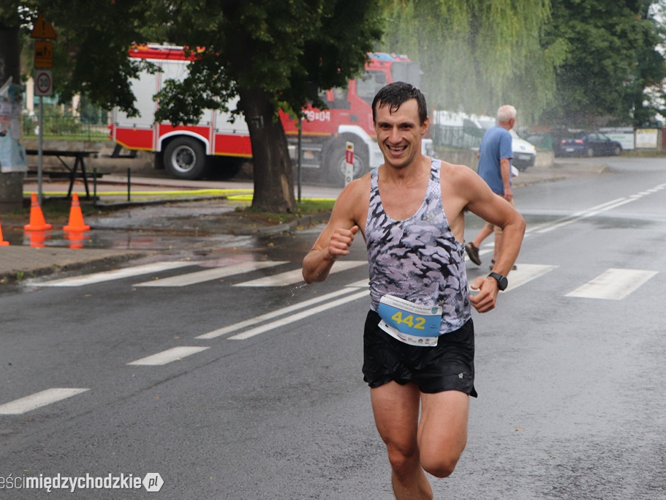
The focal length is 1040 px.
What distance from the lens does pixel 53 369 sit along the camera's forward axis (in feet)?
24.1

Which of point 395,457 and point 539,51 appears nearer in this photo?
point 395,457

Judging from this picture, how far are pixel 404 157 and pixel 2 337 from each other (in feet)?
18.4

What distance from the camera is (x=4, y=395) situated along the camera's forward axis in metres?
6.61

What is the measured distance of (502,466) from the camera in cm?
515

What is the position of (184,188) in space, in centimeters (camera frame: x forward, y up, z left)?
(2828, 167, 404)

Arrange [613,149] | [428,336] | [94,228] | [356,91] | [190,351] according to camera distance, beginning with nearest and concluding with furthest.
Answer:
[428,336]
[190,351]
[94,228]
[356,91]
[613,149]

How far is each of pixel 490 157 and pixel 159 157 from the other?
21.5 meters

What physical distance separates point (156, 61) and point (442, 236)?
27418 mm

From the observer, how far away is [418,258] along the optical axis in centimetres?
391

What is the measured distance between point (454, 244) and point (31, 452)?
8.80ft

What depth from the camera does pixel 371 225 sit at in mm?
3996

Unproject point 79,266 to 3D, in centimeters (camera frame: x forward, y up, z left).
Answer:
(1299, -20, 317)

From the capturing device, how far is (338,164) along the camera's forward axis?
30.2 metres

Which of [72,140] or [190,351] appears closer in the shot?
[190,351]

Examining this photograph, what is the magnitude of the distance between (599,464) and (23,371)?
4.10m

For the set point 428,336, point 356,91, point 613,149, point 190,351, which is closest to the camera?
point 428,336

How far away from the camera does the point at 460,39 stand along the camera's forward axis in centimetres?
3347

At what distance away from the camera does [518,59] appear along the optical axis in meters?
36.6

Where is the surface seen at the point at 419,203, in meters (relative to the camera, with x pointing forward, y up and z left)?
(3.96, 0.18, -0.33)

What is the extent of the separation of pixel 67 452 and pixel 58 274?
24.0 ft

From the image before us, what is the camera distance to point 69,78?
20781 mm
